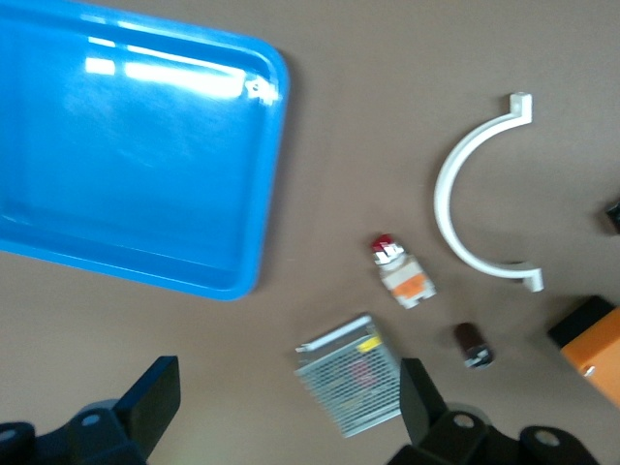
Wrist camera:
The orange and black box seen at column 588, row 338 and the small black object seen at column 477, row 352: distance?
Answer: about 0.114 m
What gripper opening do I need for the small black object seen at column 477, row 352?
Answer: about 0.027 m
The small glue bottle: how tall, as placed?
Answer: about 0.030 m
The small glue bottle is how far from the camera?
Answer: about 0.386 m
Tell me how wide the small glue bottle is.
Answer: about 0.041 m
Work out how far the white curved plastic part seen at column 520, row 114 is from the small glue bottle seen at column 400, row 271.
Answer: about 0.184 m
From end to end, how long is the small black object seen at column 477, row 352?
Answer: about 0.051 m
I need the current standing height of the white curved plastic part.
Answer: about 0.026 m
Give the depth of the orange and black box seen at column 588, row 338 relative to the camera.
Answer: about 0.382 m
